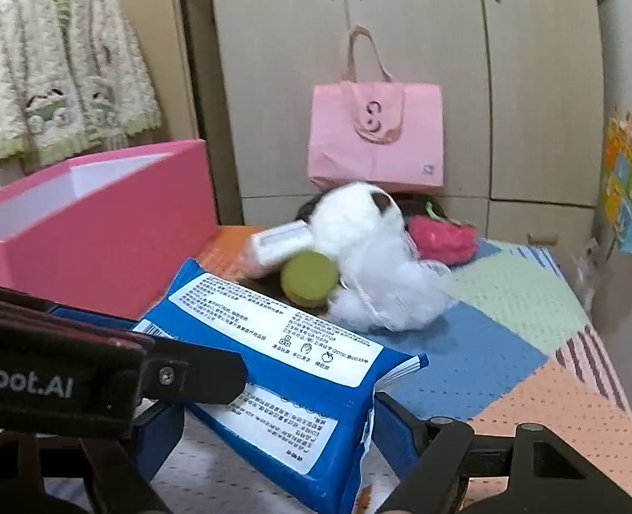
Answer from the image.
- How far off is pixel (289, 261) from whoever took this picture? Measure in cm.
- 29 cm
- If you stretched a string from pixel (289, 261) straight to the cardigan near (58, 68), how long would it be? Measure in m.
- 0.98 m
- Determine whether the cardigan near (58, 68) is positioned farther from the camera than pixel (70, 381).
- yes
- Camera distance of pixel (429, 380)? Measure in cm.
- 22 cm
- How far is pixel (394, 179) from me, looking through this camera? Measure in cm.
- 93 cm
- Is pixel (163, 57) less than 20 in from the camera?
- no
